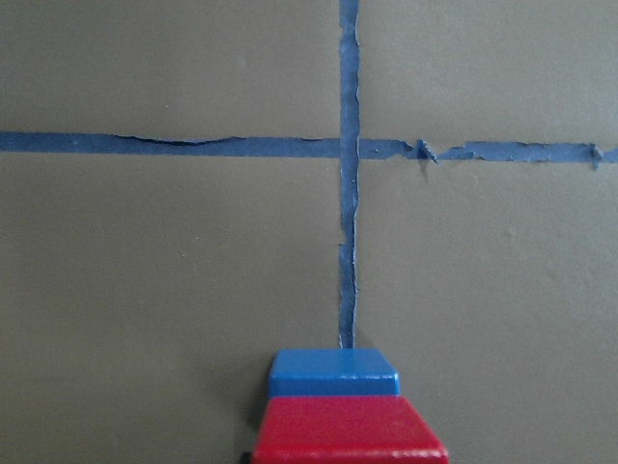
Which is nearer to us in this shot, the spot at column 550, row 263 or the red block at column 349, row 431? The closer one is the red block at column 349, row 431.
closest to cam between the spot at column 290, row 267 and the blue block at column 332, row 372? The blue block at column 332, row 372 is nearer.
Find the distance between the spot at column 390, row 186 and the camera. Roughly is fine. About 23 centimetres from the camera.
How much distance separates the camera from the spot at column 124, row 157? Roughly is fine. It's roughly 22 centimetres from the lens.
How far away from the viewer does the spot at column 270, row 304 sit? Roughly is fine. I'd estimate 22 centimetres.
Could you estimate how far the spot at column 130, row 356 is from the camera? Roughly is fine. 22 centimetres from the camera.
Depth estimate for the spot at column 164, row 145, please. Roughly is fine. 22 centimetres or so.
